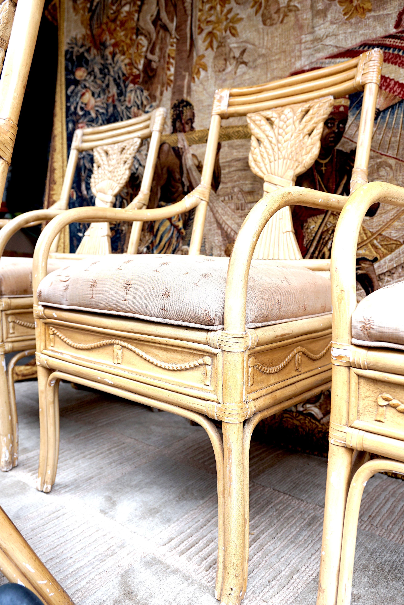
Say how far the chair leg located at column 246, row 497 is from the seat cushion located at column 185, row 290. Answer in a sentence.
The distance from the chair leg located at column 246, row 497 to the seat cushion located at column 185, row 290 is 0.389 m.

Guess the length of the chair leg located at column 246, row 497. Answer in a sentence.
The maximum extent of the chair leg located at column 246, row 497 is roughly 0.325 m.

